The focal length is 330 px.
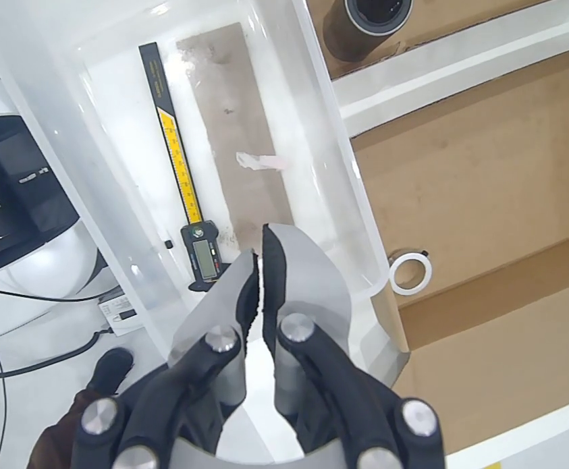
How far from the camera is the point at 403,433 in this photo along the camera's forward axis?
2.58 inches

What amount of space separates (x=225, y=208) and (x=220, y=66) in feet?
0.423

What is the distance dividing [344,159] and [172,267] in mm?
205

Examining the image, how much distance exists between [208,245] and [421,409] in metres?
0.269

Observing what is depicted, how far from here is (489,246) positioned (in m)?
0.371

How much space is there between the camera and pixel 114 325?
1.008 meters

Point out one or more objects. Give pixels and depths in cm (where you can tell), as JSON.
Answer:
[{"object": "ring", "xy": [410, 272]}, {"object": "caliper", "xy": [184, 180], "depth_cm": 30.5}]

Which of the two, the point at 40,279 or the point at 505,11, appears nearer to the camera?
the point at 505,11

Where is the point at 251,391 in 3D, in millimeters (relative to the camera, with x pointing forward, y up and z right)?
(385, -194, -40)

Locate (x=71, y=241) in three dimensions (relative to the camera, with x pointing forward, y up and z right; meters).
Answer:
(0.709, -0.014, -0.491)

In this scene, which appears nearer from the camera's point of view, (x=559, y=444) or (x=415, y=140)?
(x=415, y=140)

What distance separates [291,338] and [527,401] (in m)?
0.532

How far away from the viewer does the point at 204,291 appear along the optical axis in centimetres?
33.9

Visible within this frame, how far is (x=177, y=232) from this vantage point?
323mm

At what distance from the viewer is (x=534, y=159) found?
0.352 meters

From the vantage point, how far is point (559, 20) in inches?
12.61

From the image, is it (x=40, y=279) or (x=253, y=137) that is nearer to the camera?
(x=253, y=137)

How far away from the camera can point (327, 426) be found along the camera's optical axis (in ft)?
0.236
